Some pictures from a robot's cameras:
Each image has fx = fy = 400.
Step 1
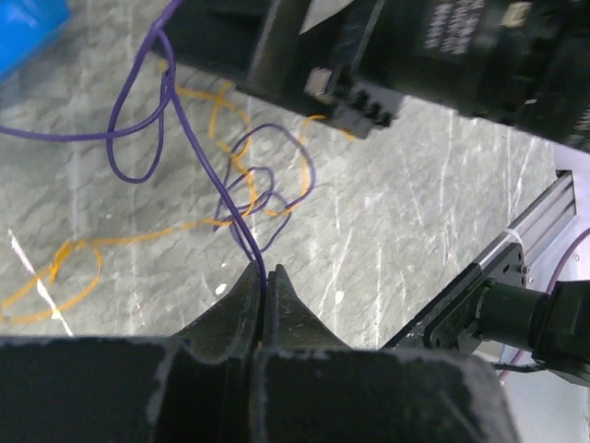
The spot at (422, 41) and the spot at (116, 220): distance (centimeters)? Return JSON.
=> {"answer_cm": 17.0}
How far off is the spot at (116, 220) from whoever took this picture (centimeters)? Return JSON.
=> {"answer_cm": 21.2}
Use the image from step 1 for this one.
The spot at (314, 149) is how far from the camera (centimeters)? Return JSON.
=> {"answer_cm": 29.1}
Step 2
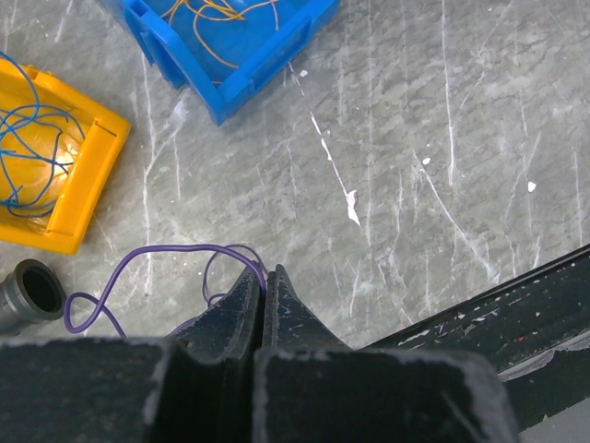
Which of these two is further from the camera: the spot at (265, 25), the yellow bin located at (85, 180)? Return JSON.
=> {"answer": "spot at (265, 25)"}
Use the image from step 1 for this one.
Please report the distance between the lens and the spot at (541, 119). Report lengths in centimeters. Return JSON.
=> {"answer_cm": 13.8}
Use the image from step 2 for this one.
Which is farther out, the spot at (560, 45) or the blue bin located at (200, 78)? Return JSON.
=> {"answer": "spot at (560, 45)"}
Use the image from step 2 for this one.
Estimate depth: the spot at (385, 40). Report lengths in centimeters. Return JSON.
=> {"answer_cm": 38.9}
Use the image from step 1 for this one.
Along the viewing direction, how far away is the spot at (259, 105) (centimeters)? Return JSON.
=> {"answer_cm": 26.0}
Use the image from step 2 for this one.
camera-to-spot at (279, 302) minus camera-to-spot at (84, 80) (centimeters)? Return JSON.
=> {"answer_cm": -25.7}
